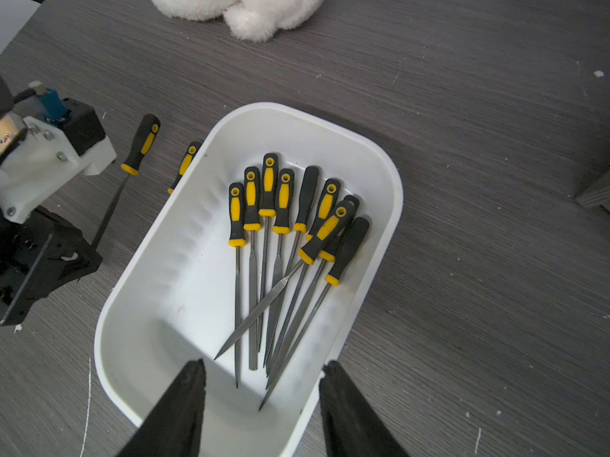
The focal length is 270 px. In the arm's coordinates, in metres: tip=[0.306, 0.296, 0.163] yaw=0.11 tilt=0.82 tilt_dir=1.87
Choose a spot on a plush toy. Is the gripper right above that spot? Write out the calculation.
Plush toy: at (258, 7)
Spot straight below the gripper: (300, 342)
Error right in the image ≈ -0.031 m
Error up in the image ≈ 0.311 m
Image right, in the arm's axes = (cos(yaw), sin(yaw)) = (cos(0.11), sin(0.11)) = (0.994, 0.110)
Image up, in the arm's axes = (-sin(yaw), cos(yaw)) = (-0.110, 0.994)
Move = error right × image right + error up × image up = -0.031 × (0.994, 0.110) + 0.311 × (-0.110, 0.994) = (-0.065, 0.306) m
Goal = tip + move = (0.306, 0.296) + (-0.065, 0.306) = (0.241, 0.602) m
Length of the move = √((-0.065)² + 0.306²) = 0.313 m
Lined up (within 0.02 m)? 0.313 ≥ 0.02, so no
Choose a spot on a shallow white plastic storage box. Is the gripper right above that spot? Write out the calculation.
Shallow white plastic storage box: at (165, 322)
Spot straight below the gripper: (300, 342)
Error right in the image ≈ -0.125 m
Error up in the image ≈ 0.014 m
Image right, in the arm's axes = (cos(yaw), sin(yaw)) = (cos(0.11), sin(0.11)) = (0.994, 0.110)
Image up, in the arm's axes = (-sin(yaw), cos(yaw)) = (-0.110, 0.994)
Move = error right × image right + error up × image up = -0.125 × (0.994, 0.110) + 0.014 × (-0.110, 0.994) = (-0.126, 0.000) m
Goal = tip + move = (0.306, 0.296) + (-0.126, 0.000) = (0.180, 0.296) m
Length of the move = √((-0.126)² + 0.000²) = 0.126 m
Lined up (within 0.02 m)? 0.126 ≥ 0.02, so no
